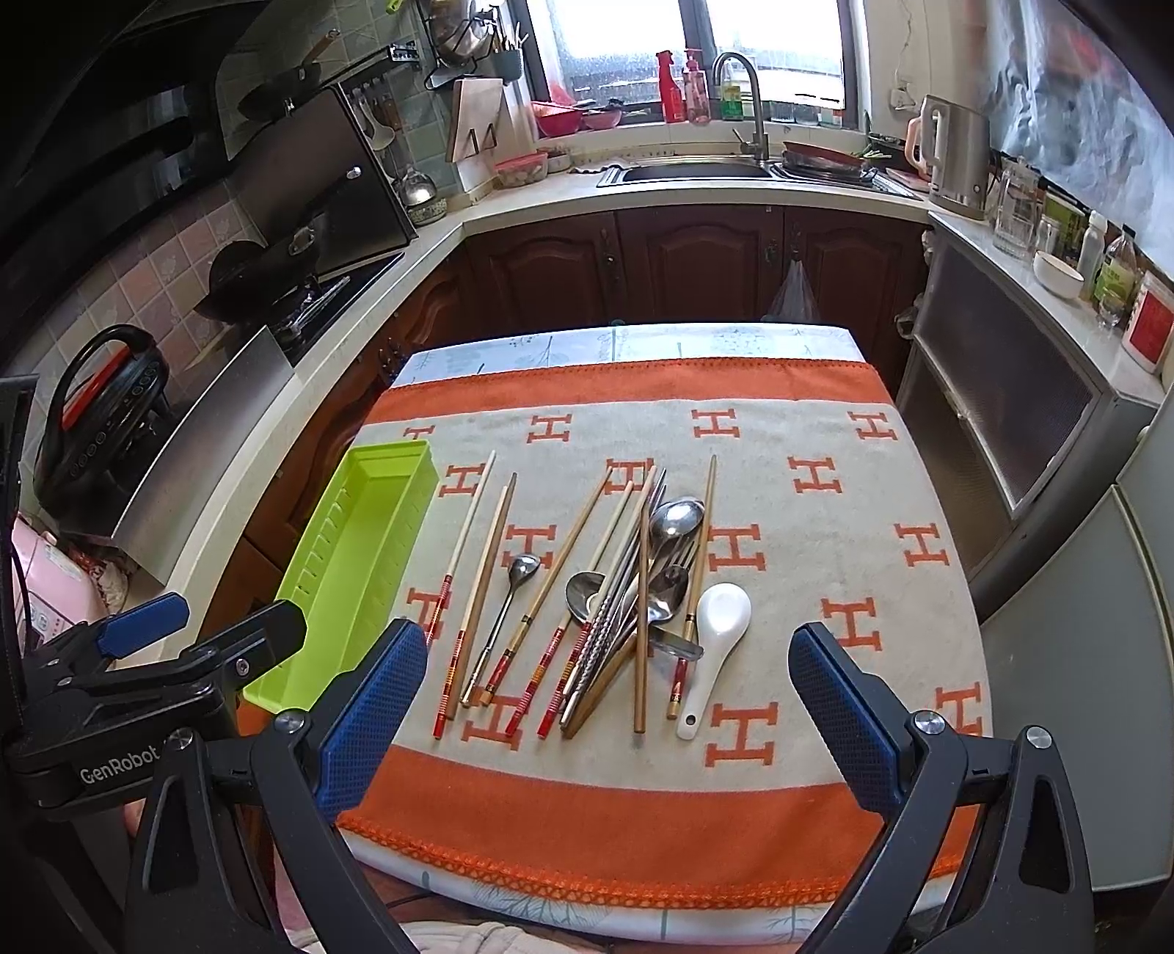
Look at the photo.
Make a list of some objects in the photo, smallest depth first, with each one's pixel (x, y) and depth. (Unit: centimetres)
1. wooden chopstick: [592, 696], 28.7 cm
2. white ceramic spoon: [724, 610], 30.9 cm
3. wooden chopstick: [455, 674], 31.6 cm
4. metal spoon: [523, 566], 37.1 cm
5. metal spoon: [675, 520], 37.3 cm
6. green plastic tray: [345, 572], 39.6 cm
7. kitchen faucet: [759, 148], 93.6 cm

